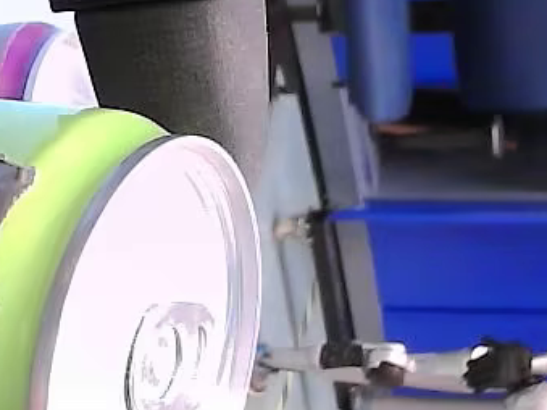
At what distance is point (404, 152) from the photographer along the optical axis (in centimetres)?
310.3

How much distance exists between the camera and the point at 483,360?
2.201 m

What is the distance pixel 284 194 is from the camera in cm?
269.5

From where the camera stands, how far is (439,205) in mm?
2862

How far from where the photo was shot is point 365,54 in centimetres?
201.7

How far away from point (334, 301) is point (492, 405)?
592 mm

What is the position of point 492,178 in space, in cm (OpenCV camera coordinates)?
(62.3, -7.3, 300.6)

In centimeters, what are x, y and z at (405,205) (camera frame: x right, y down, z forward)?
(35.6, 0.3, 290.3)

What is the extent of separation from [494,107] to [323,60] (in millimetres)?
574

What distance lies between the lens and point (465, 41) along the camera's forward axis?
7.478 ft

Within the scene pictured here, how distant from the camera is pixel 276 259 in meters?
2.663

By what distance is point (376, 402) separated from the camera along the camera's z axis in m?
3.259

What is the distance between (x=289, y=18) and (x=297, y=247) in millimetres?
745

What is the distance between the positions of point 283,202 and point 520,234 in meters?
0.760

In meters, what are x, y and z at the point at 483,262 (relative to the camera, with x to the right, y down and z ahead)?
(0.614, 0.165, 3.103)

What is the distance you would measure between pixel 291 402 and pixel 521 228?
2.638 ft

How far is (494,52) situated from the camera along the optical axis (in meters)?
2.226

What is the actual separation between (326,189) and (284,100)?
41.1cm
